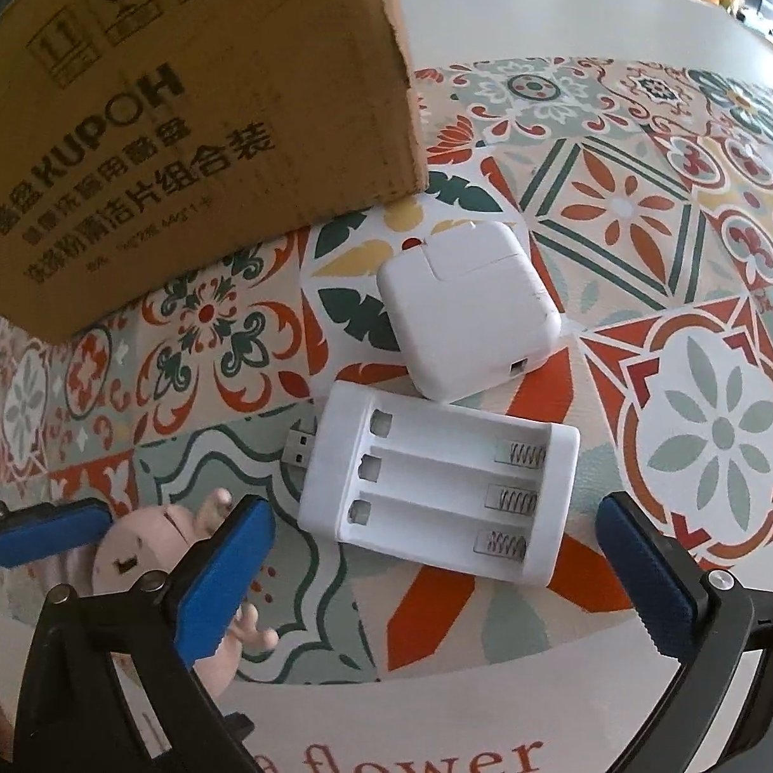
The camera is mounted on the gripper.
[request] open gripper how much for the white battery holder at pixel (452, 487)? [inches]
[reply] 1.8 inches.
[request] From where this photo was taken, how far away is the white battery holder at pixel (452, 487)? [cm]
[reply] 11.0 centimetres.
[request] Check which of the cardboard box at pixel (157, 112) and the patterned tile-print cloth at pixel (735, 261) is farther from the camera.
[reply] The patterned tile-print cloth.
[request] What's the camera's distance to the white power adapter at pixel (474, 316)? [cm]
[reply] 10.1 centimetres.
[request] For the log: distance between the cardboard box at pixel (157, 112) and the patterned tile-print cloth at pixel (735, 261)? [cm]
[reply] 22.2 centimetres.
